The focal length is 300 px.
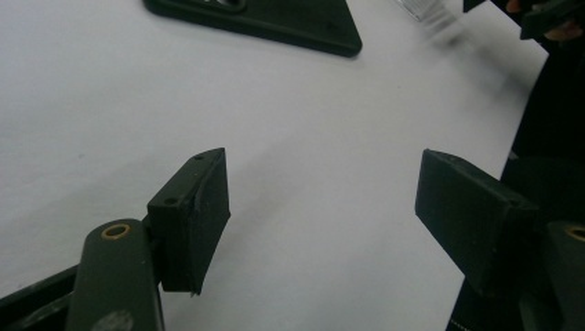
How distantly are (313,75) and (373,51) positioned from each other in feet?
0.266

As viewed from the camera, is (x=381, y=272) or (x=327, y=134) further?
(x=327, y=134)

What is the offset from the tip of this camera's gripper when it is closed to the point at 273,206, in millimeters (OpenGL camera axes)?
(-20, -19, -46)

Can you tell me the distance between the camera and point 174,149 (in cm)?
15.0

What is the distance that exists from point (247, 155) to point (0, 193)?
4.04 inches

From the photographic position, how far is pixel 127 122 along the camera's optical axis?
147mm

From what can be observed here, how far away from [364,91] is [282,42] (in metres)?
0.074

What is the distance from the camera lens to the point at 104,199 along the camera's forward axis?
12.7cm

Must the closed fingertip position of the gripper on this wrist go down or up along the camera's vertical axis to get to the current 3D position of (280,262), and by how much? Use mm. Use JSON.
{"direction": "down", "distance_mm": 45}

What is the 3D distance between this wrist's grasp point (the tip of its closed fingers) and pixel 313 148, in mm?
77

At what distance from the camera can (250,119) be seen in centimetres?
17.8

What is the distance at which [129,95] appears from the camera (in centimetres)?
15.4

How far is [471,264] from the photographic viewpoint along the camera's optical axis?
0.079 m

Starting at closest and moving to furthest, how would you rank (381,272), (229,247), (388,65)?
1. (229,247)
2. (381,272)
3. (388,65)

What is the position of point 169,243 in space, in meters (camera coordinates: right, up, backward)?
(-0.028, -0.018, -0.067)

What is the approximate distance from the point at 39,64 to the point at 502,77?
43.1 cm

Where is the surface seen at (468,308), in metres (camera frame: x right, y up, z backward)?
(0.109, -0.088, -0.184)

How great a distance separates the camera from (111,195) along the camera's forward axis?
5.07 inches

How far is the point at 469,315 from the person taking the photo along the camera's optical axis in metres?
0.182

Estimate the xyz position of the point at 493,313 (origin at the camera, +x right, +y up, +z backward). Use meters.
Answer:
(0.126, -0.093, -0.187)

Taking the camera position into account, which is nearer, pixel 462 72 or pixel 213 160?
pixel 213 160

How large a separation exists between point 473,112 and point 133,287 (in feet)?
1.054

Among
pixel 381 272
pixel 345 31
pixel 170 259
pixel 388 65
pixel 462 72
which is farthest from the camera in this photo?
pixel 462 72

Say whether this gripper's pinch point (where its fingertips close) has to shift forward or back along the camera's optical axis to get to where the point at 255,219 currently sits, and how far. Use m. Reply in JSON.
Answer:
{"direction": "forward", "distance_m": 0.039}

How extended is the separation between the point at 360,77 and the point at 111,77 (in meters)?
0.173

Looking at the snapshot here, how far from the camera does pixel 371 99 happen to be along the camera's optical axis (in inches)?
9.16

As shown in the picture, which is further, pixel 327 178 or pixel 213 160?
pixel 327 178
